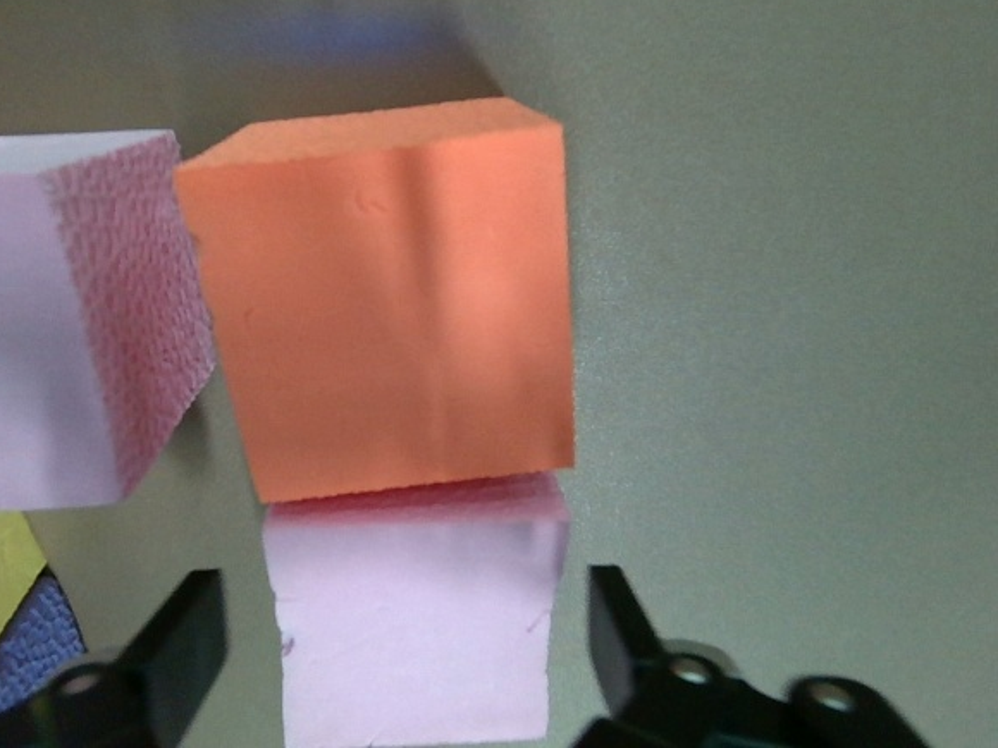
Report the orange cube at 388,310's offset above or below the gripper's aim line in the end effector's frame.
The up/down offset of the orange cube at 388,310 from the tool axis, in the gripper frame, is 0.070 meters up.

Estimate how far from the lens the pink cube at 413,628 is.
The distance between the lens and the pink cube at 413,628 is 0.131 meters.

